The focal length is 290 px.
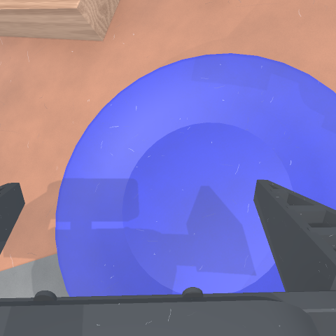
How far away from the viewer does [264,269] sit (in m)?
0.18

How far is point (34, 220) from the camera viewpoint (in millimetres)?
265

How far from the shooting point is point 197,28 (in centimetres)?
26.6

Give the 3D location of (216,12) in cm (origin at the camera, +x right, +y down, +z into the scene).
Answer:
(4.4, -14.1, 26.4)

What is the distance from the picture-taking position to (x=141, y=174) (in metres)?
0.23

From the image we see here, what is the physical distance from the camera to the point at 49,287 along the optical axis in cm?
23.7

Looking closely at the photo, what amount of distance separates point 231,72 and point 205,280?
148mm

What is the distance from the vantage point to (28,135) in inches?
11.85

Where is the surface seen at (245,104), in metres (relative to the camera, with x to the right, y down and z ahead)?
(0.057, -0.047, 0.214)

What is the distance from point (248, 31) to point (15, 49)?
0.901 feet

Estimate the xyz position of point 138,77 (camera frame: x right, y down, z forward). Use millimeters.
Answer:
(-27, -85, 273)

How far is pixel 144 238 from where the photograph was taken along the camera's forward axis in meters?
0.22

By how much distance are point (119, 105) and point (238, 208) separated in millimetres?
125

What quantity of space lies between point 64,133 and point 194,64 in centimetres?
14.2

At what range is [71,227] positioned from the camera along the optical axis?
0.22 meters

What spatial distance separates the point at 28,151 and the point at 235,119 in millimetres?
206

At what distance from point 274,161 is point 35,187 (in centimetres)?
21.4

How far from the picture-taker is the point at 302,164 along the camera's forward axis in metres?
0.19
